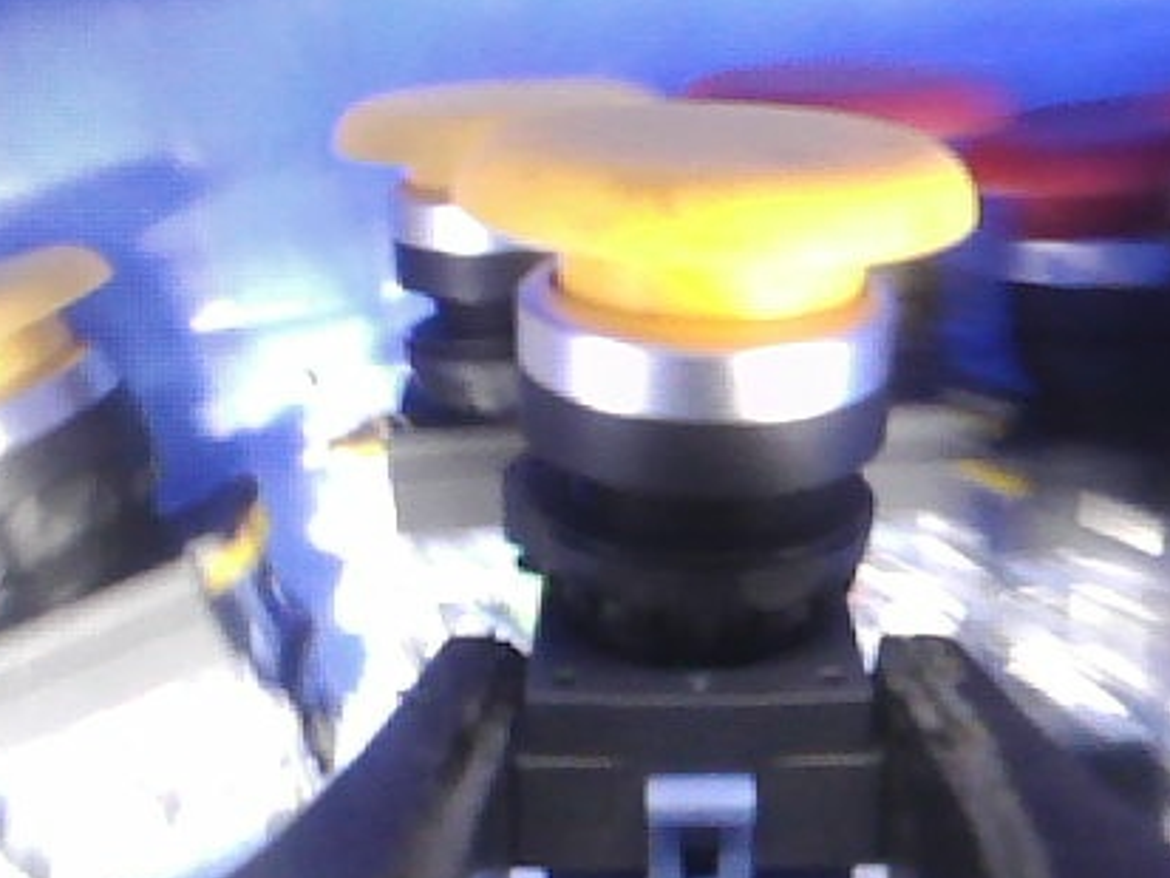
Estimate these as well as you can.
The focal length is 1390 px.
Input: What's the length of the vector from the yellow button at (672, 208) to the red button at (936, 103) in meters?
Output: roughly 0.071 meters
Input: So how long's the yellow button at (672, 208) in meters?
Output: roughly 0.038 meters
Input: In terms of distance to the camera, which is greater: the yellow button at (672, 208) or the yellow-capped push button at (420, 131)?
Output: the yellow-capped push button
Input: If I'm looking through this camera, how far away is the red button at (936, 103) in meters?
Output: roughly 0.158 meters
